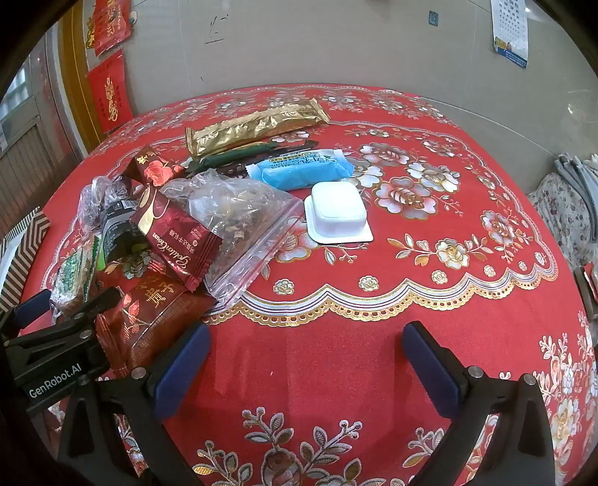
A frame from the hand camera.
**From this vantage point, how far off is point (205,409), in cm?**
8.8 cm

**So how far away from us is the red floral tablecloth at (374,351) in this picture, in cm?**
10.8 cm

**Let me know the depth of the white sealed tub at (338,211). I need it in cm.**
14.5 cm

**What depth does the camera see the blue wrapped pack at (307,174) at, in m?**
0.171 m

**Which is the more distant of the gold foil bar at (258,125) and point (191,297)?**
the gold foil bar at (258,125)

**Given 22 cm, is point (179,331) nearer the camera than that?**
yep

